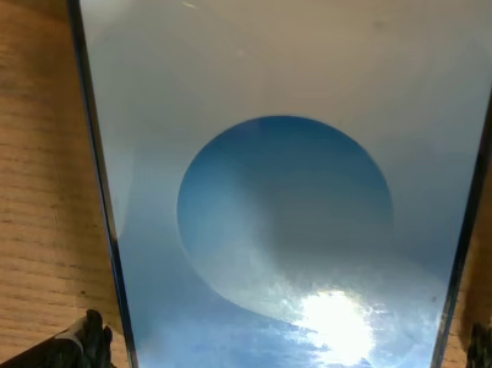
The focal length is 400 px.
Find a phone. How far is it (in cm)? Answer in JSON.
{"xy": [293, 104], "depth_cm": 7.2}
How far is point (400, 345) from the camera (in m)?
0.09
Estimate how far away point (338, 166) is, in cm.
7.7
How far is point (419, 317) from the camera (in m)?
0.09
